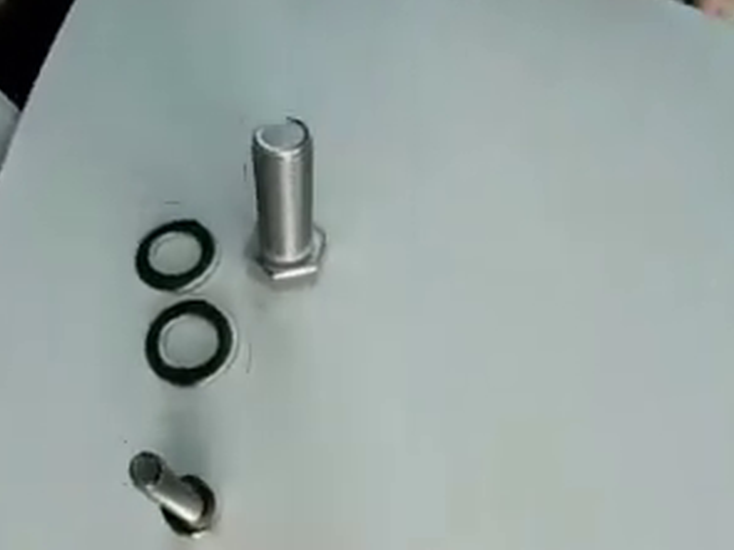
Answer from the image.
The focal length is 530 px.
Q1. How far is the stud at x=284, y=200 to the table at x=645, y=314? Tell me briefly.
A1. Just about 17.3 cm.

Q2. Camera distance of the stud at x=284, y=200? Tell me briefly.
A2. Estimated at 17.3 cm.

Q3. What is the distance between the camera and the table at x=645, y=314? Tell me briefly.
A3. Maybe 22.5 cm.

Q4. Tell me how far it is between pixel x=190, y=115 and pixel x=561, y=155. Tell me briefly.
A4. Looks like 20.2 cm.

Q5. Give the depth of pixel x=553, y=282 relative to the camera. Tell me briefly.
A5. Roughly 22.7 cm.

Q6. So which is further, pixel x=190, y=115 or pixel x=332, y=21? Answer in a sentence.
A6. My answer is pixel x=332, y=21.

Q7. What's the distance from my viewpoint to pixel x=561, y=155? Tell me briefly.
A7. 27.8 cm.

